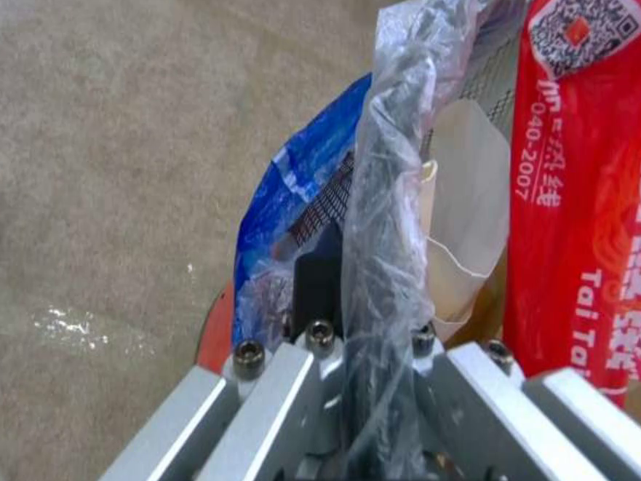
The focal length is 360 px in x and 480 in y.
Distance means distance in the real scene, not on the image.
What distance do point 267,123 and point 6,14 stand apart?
17.82 inches

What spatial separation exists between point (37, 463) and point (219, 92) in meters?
0.51

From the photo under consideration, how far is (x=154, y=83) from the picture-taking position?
0.62 metres

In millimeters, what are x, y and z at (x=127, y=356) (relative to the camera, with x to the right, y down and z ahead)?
(-229, 103, 409)

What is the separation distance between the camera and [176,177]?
0.55 meters

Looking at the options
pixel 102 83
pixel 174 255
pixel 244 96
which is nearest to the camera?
pixel 174 255

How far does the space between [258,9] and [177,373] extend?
0.68 m

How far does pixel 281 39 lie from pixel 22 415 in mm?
701

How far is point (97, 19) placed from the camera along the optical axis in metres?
0.65

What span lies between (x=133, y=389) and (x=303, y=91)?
0.54m

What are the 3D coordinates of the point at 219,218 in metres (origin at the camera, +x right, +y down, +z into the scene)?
(-0.155, -0.025, 0.539)

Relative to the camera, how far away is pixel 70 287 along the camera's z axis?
0.42 m

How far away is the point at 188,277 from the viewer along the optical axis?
479 millimetres

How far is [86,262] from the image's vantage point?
442 millimetres

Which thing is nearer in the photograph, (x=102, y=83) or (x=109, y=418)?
(x=109, y=418)

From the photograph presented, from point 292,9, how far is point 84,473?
0.83 m

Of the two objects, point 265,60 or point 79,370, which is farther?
point 265,60

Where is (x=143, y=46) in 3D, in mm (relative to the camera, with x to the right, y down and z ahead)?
(-332, -273, 654)

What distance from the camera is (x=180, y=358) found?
0.43 m

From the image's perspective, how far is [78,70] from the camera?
0.58 metres

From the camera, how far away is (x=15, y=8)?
1.946ft

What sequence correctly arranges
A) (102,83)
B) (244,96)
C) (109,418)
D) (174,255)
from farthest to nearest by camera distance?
(244,96) → (102,83) → (174,255) → (109,418)

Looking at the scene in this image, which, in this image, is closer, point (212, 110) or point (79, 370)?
point (79, 370)
